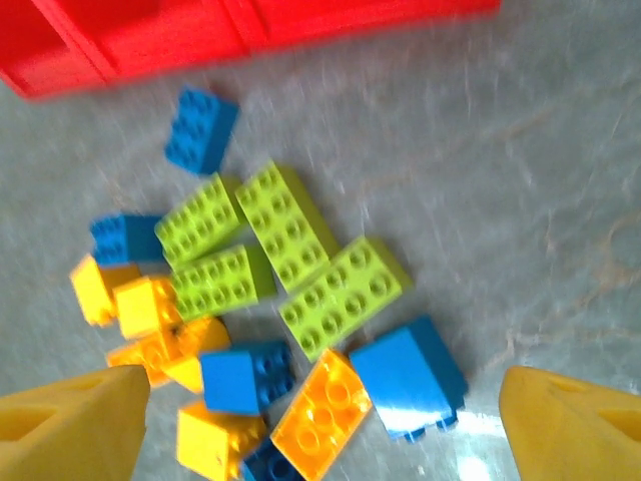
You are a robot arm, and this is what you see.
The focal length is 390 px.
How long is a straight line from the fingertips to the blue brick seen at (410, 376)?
0.078 meters away.
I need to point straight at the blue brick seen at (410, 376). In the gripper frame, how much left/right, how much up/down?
The sideways and vertical offset from the gripper's axis to the blue brick seen at (410, 376) is 0.035 meters to the right and 0.049 meters down.
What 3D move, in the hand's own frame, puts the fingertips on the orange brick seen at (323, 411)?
It's 0.001 meters to the left, 0.090 meters down and 0.068 meters forward in the gripper's frame.
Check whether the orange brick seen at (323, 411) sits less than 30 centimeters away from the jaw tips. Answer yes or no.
yes
